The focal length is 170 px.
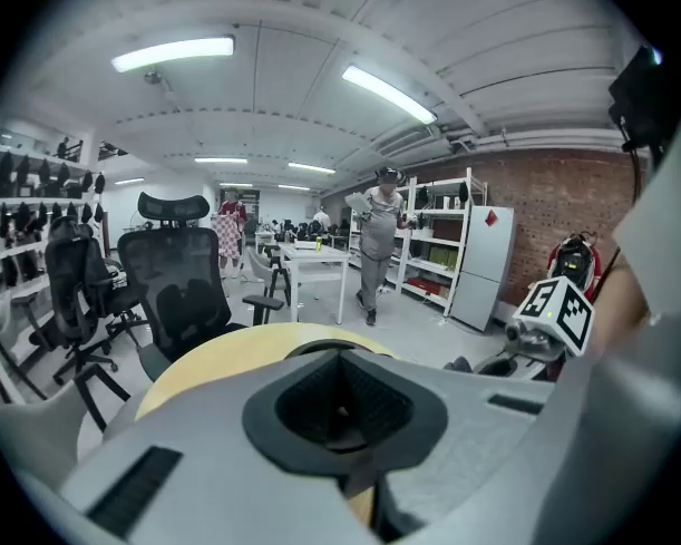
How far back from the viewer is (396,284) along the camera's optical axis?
313.5cm

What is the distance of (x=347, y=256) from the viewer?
5.324ft

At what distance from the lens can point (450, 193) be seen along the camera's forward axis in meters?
2.40

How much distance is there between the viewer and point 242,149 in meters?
3.26

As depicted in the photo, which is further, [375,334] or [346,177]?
[346,177]

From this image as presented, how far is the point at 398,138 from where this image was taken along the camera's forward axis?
98.91 inches

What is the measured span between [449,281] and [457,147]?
230.4 cm

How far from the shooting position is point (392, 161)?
3253mm

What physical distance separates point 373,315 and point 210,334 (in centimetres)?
167.2

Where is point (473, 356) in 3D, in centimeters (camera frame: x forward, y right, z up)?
(138.5, 137.6, -87.6)

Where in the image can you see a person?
[379, 243]

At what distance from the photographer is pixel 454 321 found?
2.07 metres

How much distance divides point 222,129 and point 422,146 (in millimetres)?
3829

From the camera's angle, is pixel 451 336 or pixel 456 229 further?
pixel 456 229

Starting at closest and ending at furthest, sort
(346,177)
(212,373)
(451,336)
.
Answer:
(212,373), (451,336), (346,177)

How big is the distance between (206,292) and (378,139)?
12.222 feet

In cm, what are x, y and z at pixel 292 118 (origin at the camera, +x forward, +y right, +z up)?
(222.1, -82.4, 266.2)

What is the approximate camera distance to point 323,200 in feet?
18.85
